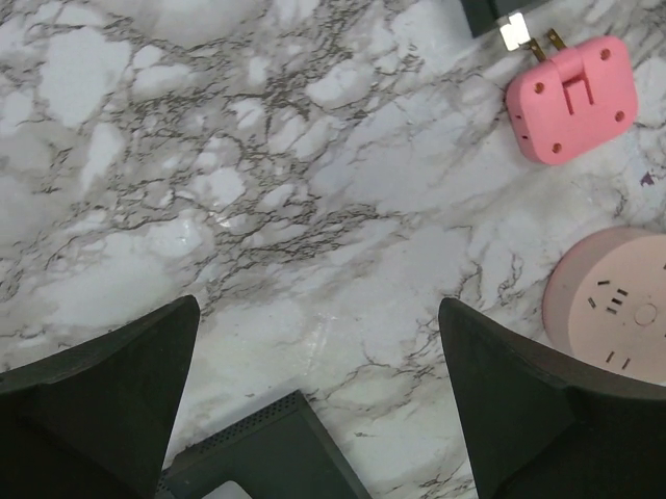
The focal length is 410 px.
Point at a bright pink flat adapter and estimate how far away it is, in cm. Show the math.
Position in the image: (570, 100)
Edge pixels: (508, 109), (633, 78)
Size in the image = √((633 - 508)² + (109 - 78)²) = 129 px
Physical size ≈ 6.9 cm
Depth = focal length × physical size / size in the image = 410 × 6.9 / 129 = 21.9 cm
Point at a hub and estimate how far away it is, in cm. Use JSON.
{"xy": [614, 312], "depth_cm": 24.7}
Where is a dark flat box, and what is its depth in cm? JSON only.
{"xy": [260, 457], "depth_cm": 25.9}
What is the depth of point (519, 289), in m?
0.271
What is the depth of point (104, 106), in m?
0.230
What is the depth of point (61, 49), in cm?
22.3
